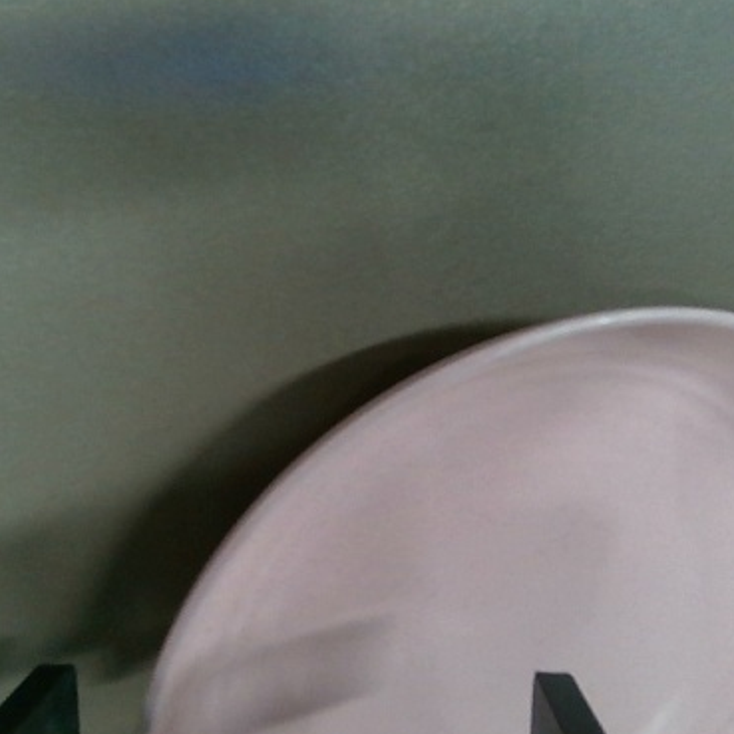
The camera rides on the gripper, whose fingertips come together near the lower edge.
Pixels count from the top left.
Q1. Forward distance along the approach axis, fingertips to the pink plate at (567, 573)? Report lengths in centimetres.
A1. 2.5 cm

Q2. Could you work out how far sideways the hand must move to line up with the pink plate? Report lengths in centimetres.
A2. right by 6.2 cm

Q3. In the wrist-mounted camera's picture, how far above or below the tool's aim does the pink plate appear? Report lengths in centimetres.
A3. up by 2.3 cm

